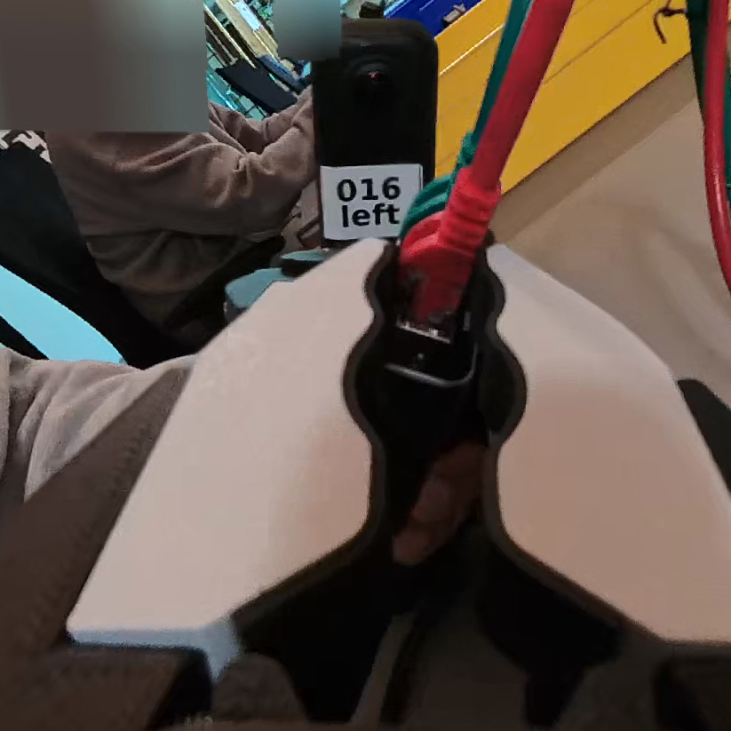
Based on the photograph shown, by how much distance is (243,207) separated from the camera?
111.1cm

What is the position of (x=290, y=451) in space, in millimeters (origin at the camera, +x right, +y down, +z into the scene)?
(-8, 9, 86)

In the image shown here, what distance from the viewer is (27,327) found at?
1467mm

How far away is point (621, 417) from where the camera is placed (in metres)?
0.087

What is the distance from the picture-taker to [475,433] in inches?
8.37

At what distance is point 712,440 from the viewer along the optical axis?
0.083 m

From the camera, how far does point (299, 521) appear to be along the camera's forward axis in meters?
0.078

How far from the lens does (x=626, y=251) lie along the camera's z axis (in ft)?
1.146

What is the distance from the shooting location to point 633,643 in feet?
0.214

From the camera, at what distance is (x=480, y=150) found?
0.113m
